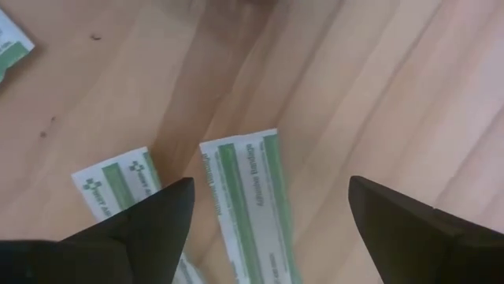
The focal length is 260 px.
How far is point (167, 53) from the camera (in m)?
0.10
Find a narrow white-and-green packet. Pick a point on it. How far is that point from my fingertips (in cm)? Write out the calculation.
Where the fingertips would meet: pixel (276, 186), depth ≈ 10.9 cm
Narrow white-and-green packet: pixel (240, 157), depth ≈ 11.4 cm
Forward = object depth - fingertip depth = 11.4 - 10.9 = 0.5 cm
Right of the fingertips ≈ -1.5 cm
Down from the fingertips ≈ -1.2 cm
Straight-line distance = √(forward² + right² + down²) = √(0.5² + (-1.5)² + (-1.2)²) = 2.0 cm
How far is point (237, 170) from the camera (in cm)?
11.5
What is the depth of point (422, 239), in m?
0.07
